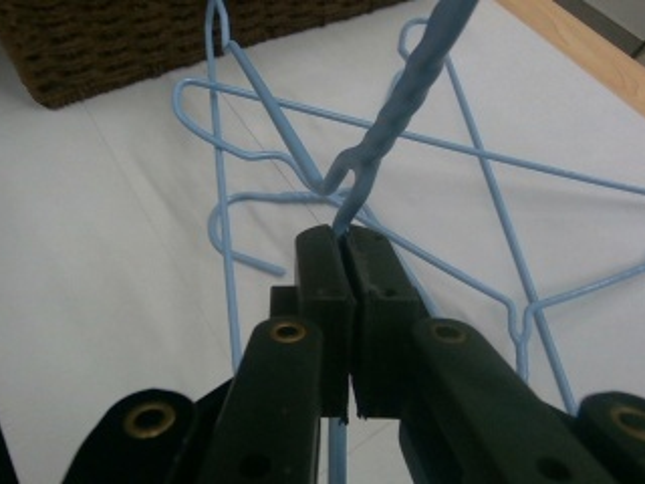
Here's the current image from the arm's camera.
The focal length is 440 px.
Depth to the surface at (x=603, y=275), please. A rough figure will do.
297 millimetres
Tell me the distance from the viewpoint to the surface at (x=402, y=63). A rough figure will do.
372 millimetres
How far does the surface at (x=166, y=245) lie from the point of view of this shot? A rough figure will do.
260 millimetres
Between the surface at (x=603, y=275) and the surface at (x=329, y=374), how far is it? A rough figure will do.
285 millimetres
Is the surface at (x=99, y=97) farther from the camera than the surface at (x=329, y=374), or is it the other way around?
The surface at (x=99, y=97)
